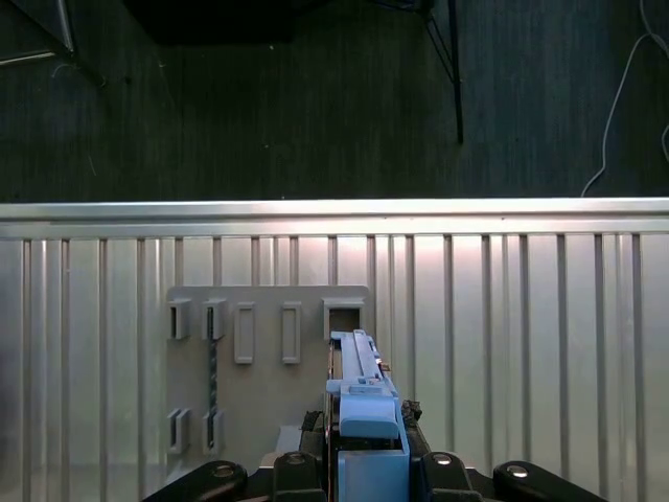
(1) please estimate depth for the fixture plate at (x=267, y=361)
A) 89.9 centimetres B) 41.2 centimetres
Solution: B) 41.2 centimetres
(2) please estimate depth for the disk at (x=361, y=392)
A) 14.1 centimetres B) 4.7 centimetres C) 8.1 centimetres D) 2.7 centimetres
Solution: A) 14.1 centimetres
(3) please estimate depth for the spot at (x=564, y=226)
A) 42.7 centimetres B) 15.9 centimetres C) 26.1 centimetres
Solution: A) 42.7 centimetres
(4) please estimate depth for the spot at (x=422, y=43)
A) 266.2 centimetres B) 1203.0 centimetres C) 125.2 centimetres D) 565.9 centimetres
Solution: C) 125.2 centimetres
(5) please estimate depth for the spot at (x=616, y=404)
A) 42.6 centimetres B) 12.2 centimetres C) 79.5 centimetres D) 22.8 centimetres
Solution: A) 42.6 centimetres
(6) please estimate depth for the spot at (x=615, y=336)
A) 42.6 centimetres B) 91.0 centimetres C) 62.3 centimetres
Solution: A) 42.6 centimetres
